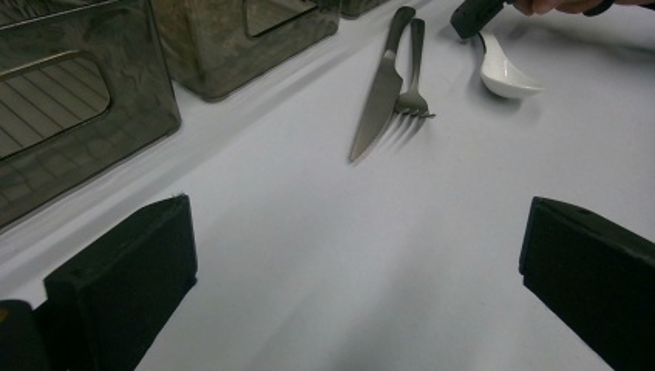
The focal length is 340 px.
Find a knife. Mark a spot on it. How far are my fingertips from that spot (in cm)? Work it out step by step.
Where the fingertips would meet: pixel (356, 207), depth ≈ 11.4 cm
Knife: pixel (388, 81), depth ≈ 25.4 cm
Ahead = object depth - fingertip depth = 25.4 - 11.4 = 14.0 cm
Right of the fingertips ≈ 3.7 cm
Down from the fingertips ≈ -8.7 cm
Straight-line distance = √(ahead² + right² + down²) = √(14.0² + 3.7² + (-8.7)²) = 16.9 cm
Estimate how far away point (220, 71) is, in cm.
21.0
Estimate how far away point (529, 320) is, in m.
0.148
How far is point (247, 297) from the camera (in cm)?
14.3
